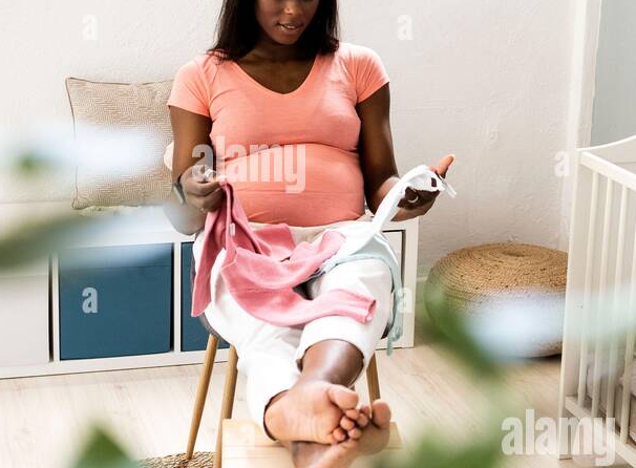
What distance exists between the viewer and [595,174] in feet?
8.23

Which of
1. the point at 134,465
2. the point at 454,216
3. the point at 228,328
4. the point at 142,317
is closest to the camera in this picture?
the point at 134,465

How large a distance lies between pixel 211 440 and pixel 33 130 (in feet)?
7.40

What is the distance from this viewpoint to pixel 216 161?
81.9 inches

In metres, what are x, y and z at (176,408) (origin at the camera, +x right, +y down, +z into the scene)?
(-0.31, 0.38, 2.63)

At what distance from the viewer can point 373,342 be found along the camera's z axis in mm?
1987

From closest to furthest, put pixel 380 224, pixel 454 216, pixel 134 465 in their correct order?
pixel 134 465 → pixel 380 224 → pixel 454 216

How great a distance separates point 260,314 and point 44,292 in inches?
69.2

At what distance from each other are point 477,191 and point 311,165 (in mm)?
1306

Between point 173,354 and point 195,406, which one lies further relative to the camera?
point 173,354

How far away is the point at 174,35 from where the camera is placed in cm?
302

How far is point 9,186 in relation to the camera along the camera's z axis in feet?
0.81

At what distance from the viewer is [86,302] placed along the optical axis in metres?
2.47

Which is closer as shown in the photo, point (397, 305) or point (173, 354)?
point (397, 305)

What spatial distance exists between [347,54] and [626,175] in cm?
62

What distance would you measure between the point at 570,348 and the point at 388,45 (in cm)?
102

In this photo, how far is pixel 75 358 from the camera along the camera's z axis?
2.76 m

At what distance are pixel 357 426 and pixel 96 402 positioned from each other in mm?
1212

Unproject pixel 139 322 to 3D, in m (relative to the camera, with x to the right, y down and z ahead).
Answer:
(-0.42, 0.21, 2.81)

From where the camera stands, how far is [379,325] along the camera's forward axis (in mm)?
2057

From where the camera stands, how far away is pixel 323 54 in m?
2.16

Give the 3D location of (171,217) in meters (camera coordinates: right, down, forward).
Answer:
(-0.27, -0.03, 2.19)
